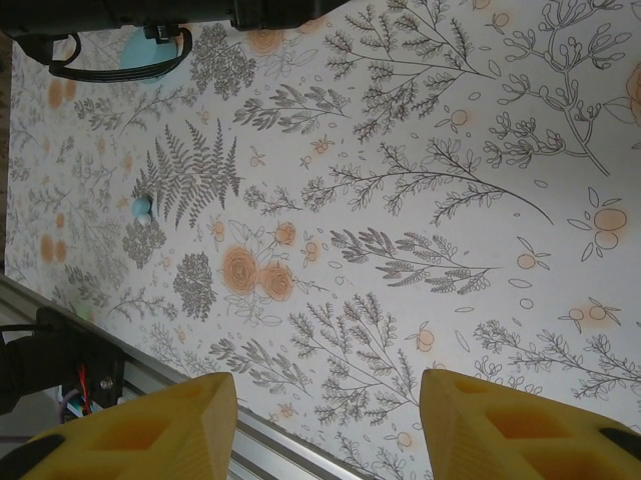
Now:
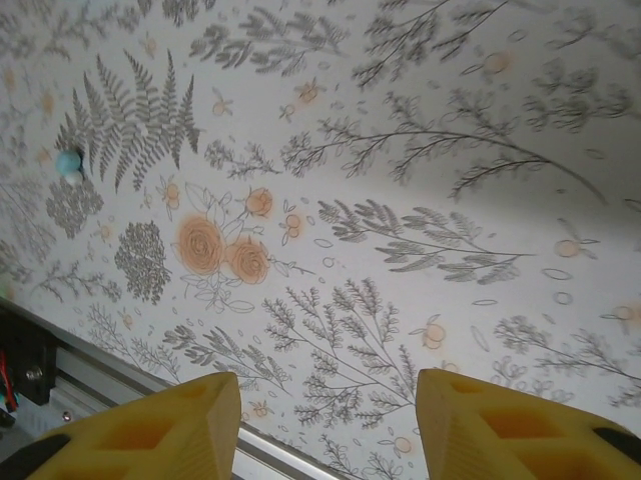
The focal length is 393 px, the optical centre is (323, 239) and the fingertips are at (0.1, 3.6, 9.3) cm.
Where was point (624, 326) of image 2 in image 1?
[578, 326]
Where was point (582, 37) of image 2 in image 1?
[522, 95]
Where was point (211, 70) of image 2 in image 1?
[249, 131]
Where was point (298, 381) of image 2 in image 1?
[317, 384]
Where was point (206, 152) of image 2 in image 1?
[245, 195]
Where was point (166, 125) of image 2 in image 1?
[215, 175]
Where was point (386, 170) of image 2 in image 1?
[381, 204]
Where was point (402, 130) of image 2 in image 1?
[392, 172]
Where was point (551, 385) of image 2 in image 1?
[523, 380]
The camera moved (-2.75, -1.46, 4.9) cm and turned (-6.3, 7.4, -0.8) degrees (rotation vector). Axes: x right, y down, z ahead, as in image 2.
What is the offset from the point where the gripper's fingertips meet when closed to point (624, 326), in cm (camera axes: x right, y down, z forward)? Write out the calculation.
In image 1: (578, 326)
Lens distortion: small
Corrected for the turn = (578, 326) rotated by (6.3, -7.4, 0.8) degrees = (507, 280)
Parallax in x = 507 - 624 = -117 px
Pixels from centre = 507 - 323 = 184 px
Depth = (focal length × move right - pixels from centre × move ahead) / parallax = (393 × (-2.75) - 184 × 4.9) / (-117) = (-1080.75 - 901.6) / (-117) = -1982.35 / (-117) = 16.9 cm
Right of the camera ≈ 13.2 cm
Down from the camera ≈ 3.8 cm
Offset = (right, down, depth) - fingertips = (13.2, 3.8, 16.9) - (0.1, 3.6, 9.3) = (13.1, 0.2, 7.6) cm
Is that point where the fingertips would close? no
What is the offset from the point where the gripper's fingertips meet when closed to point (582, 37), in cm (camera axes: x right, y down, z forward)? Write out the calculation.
In image 1: (522, 95)
Lens distortion: small
Corrected for the turn = (522, 95) rotated by (6.3, -7.4, 0.8) degrees = (471, 56)
Parallax in x = 471 - 582 = -111 px
Pixels from centre = 471 - 323 = 148 px
Depth = (focal length × move right - pixels from centre × move ahead) / parallax = (393 × (-2.75) - 148 × 4.9) / (-111) = (-1080.75 - 725.2) / (-111) = -1805.95 / (-111) = 16.3 cm
Right of the camera ≈ 11.0 cm
Down from the camera ≈ -8.6 cm
Offset = (right, down, depth) - fingertips = (11.0, -8.6, 16.3) - (0.1, 3.6, 9.3) = (10.9, -12.2, 7.0) cm
Is that point where the fingertips would close? no
